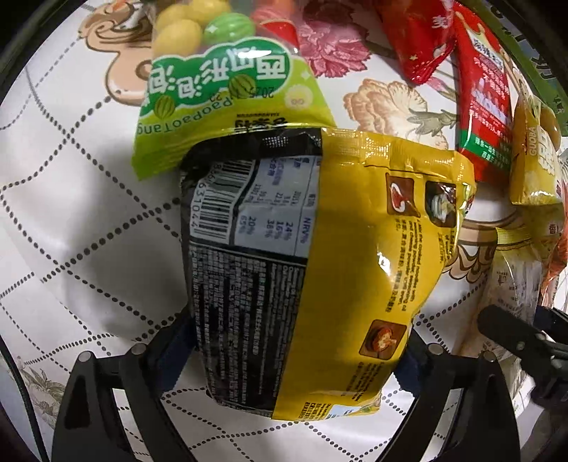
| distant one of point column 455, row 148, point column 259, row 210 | Point column 455, row 148. |
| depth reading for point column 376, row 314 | 0.06 metres. |
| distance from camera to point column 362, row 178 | 0.06 metres. |
